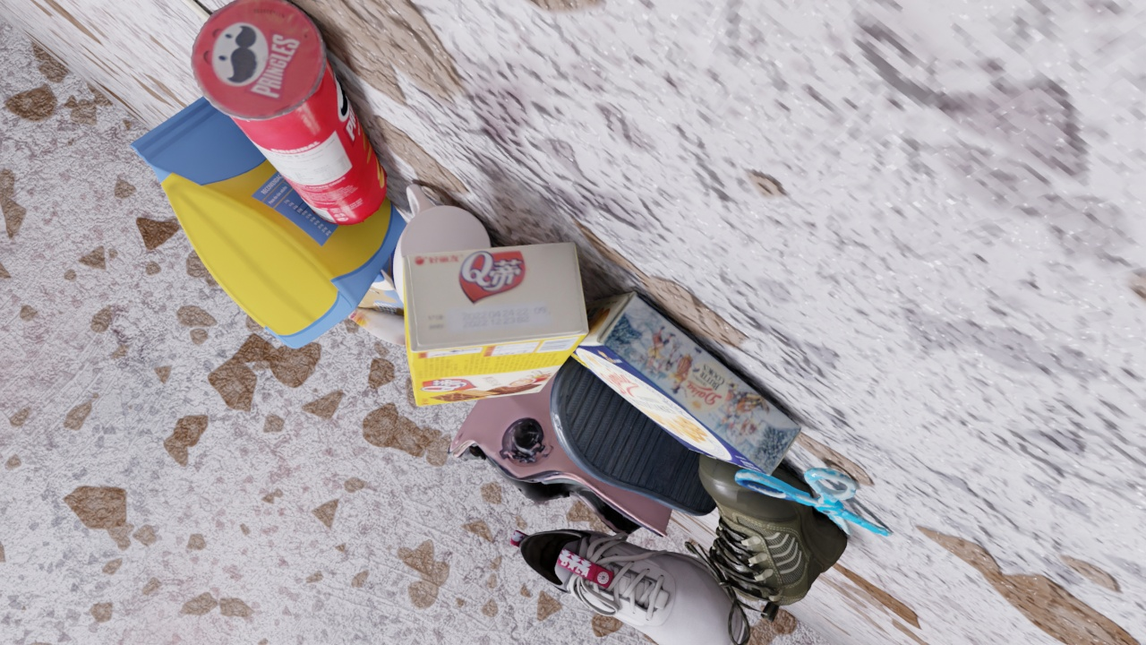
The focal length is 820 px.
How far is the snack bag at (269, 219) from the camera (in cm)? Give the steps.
Opposite edges: (136, 139), (356, 308)
Actual size across the line of sight ≈ 24.2 cm
Apparent size = √((356 - 136)² + (308 - 139)²) = 277 px
Depth = focal length · actual size / apparent size = 820 · 24.2 / 277 = 71.6 cm
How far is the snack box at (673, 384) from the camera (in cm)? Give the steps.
Opposite edges: (588, 308), (780, 462)
Actual size across the line of sight ≈ 17.3 cm
Apparent size = √((780 - 588)² + (462 - 308)²) = 246 px
Depth = focal length · actual size / apparent size = 820 · 17.3 / 246 = 57.7 cm
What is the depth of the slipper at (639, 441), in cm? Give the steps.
Opposite edges: (551, 387), (712, 511)
Actual size across the line of sight ≈ 18.3 cm
Apparent size = √((712 - 551)² + (511 - 387)²) = 203 px
Depth = focal length · actual size / apparent size = 820 · 18.3 / 203 = 73.9 cm
